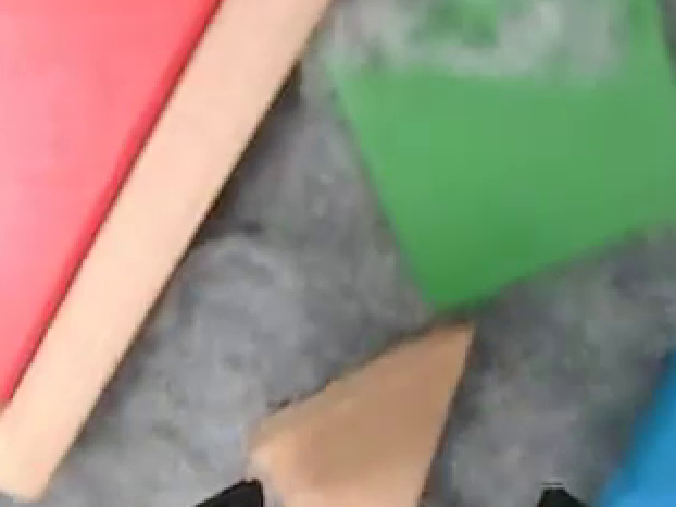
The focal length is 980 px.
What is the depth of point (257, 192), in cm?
12.6
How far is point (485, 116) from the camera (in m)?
0.117
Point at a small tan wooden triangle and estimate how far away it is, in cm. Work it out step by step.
Pixel: (342, 455)
Edges: (267, 420), (426, 472)
Apparent size = sqrt((426 - 267)^2 + (472 - 420)^2) = 167 px
True size: about 2.3 cm
Distance = focal length * true size / apparent size = 980 * 2.3 / 167 = 13.5 cm
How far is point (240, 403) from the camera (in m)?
0.140
